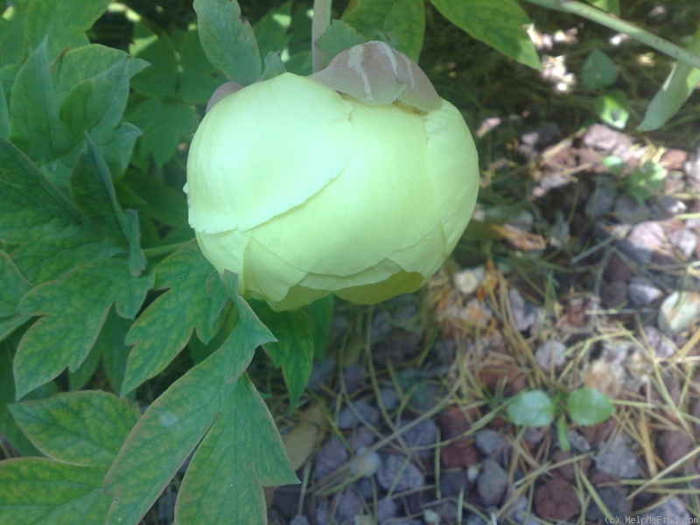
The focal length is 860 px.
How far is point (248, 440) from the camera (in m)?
0.30
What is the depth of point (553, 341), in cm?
46.1
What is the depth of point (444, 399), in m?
0.45
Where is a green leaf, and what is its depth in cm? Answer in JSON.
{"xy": [175, 313], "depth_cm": 32.5}
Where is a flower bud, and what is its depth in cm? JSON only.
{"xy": [327, 191], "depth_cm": 26.7}
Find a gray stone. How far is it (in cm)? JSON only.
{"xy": [643, 241], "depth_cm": 48.9}
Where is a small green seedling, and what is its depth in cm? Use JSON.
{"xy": [559, 409], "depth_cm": 43.2}
